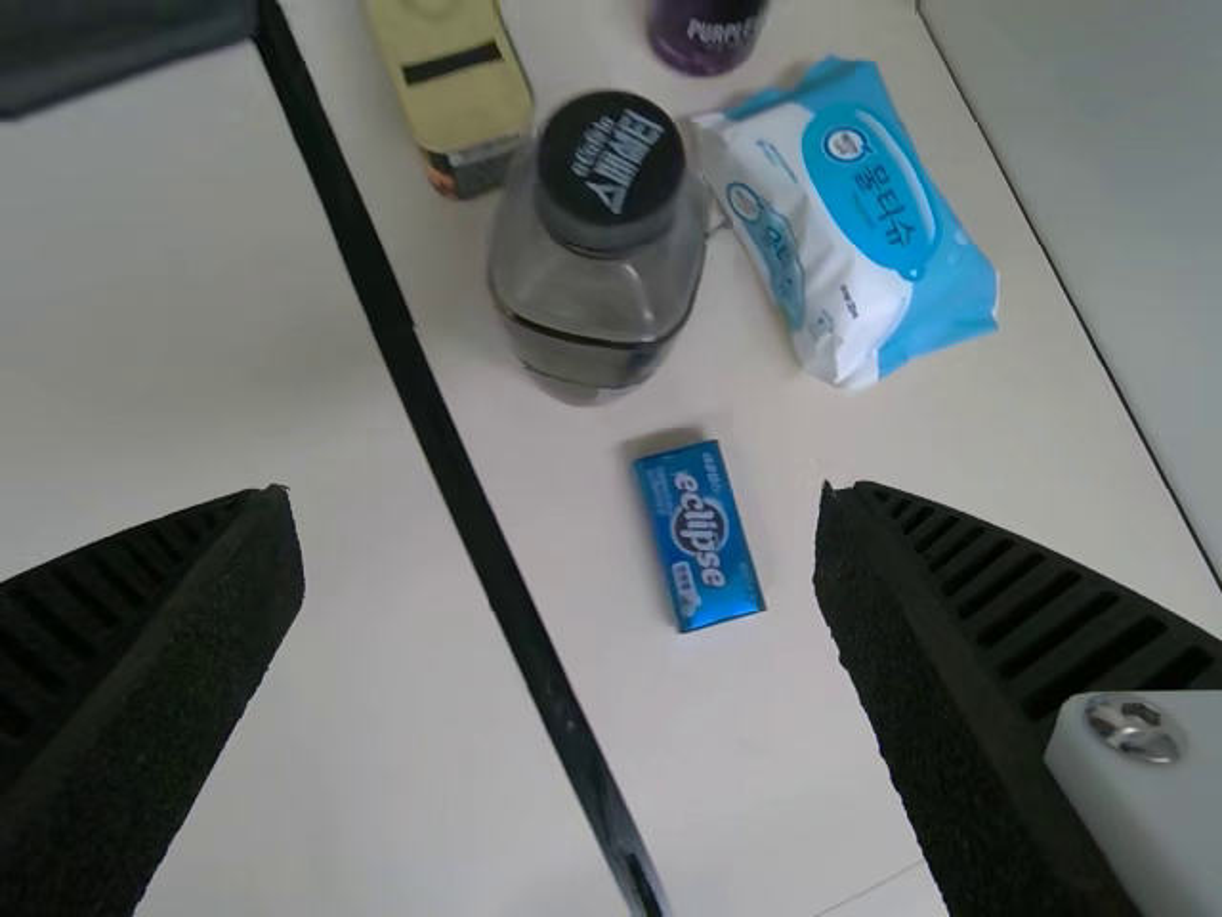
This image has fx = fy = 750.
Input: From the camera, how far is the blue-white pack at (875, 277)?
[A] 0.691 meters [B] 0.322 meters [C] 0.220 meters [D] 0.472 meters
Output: [B]
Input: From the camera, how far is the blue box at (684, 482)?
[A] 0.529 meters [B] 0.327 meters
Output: [B]
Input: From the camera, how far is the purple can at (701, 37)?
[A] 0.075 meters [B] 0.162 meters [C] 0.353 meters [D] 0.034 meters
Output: [C]
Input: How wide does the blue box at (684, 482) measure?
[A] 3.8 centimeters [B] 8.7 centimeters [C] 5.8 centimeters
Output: [A]
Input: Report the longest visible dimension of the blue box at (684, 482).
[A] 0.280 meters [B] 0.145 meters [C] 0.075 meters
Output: [C]
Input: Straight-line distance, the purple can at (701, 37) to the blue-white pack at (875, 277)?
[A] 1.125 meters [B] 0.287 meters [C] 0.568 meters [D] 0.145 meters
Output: [D]
